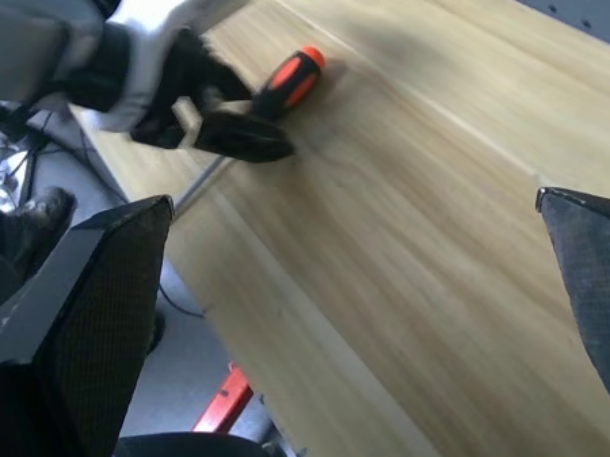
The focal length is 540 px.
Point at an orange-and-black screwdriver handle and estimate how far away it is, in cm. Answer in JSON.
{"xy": [294, 77], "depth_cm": 36.8}
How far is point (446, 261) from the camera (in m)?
0.288
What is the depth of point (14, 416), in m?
0.062
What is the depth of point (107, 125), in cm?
28.9
